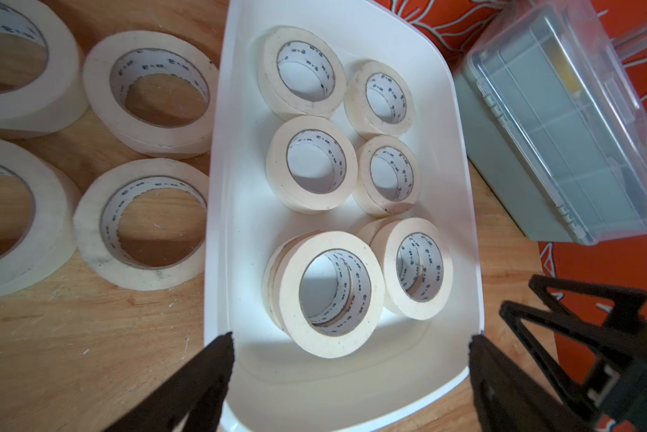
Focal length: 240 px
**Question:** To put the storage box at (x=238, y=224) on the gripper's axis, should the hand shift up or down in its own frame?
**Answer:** down

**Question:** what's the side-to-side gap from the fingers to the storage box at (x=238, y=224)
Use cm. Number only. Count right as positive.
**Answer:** -12.4

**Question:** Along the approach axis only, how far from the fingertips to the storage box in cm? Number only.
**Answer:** 17.7

